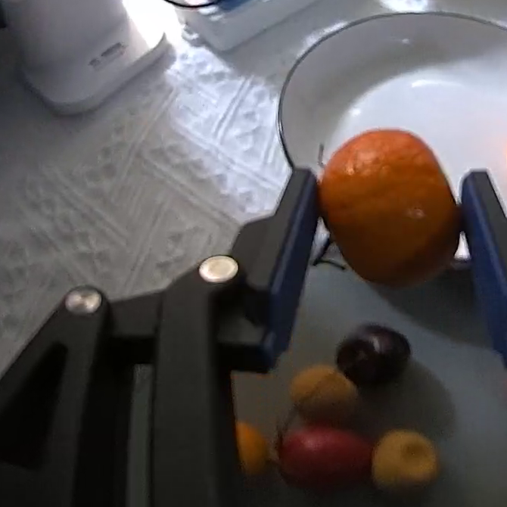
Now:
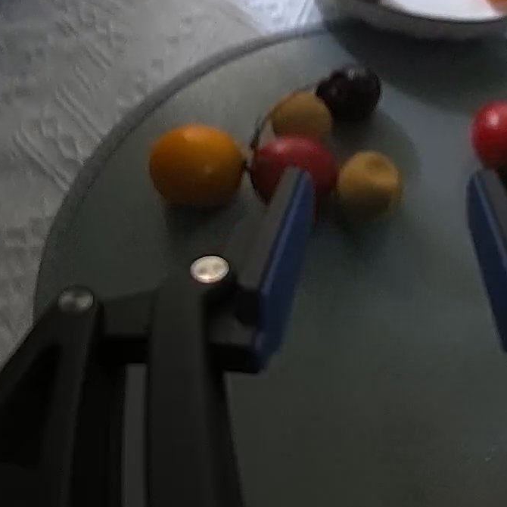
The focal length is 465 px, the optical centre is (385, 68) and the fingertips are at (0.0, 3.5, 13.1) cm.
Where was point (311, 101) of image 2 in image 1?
[336, 381]
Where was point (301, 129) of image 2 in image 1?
[329, 418]
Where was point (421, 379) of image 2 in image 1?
out of view
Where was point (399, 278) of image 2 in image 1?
out of view
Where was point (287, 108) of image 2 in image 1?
[313, 399]
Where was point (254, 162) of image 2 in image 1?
[281, 459]
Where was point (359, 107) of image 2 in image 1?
[388, 371]
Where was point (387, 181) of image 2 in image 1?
[425, 470]
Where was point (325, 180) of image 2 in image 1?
[358, 466]
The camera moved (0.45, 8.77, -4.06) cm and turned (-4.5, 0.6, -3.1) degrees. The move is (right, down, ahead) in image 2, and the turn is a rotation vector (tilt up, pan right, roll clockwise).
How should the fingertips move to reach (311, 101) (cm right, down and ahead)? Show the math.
In image 1: (336, 381)
Lens distortion: too large to triangulate
Depth ≈ 18.8 cm
Right of the camera = (x − centre x) × depth / focal length = (311 − 385) × 18.8 / 465 = -3.0 cm
Down from the camera = (y − centre y) × depth / focal length = (101 − 68) × 18.8 / 465 = 1.3 cm
From the fingertips = (right, down, depth) − fingertips = (-3.0, 1.3, 18.8) − (0.0, 3.5, 13.1) = (-3.0, -2.2, 5.7) cm
If I closed now, would that point be between the fingertips? no
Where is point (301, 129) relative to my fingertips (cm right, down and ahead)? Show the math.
In image 1: (329, 418)
Lens distortion: too large to triangulate
Depth ≈ 18.2 cm
Right of the camera = (x − centre x) × depth / focal length = (301 − 385) × 18.2 / 465 = -3.3 cm
Down from the camera = (y − centre y) × depth / focal length = (129 − 68) × 18.2 / 465 = 2.4 cm
From the fingertips = (right, down, depth) − fingertips = (-3.3, 2.4, 18.2) − (0.0, 3.5, 13.1) = (-3.3, -1.1, 5.1) cm
If I closed now, would that point be between the fingertips? no
